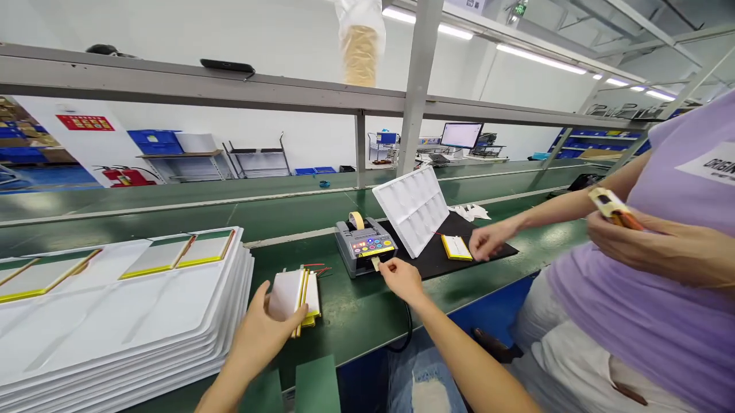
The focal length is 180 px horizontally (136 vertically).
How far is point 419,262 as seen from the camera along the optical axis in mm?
524

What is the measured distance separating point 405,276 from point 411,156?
45.4 centimetres

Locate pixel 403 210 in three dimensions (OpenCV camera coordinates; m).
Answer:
(0.083, 0.018, 0.529)

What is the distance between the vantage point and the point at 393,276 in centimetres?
34.9

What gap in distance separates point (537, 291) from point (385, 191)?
486mm

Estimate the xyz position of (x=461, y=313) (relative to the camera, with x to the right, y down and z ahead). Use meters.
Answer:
(0.457, 0.758, 0.955)

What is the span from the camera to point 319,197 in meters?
0.903

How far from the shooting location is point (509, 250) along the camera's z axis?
580 mm

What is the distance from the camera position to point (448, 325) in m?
0.280

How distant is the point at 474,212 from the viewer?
835mm

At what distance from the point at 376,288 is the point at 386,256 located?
0.390 ft

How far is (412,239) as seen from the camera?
1.729 feet

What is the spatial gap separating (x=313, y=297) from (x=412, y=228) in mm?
343

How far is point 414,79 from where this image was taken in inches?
18.19

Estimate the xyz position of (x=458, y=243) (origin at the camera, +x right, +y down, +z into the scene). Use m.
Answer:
(0.269, 0.162, 0.586)

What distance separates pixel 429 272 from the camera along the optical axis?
0.496 meters
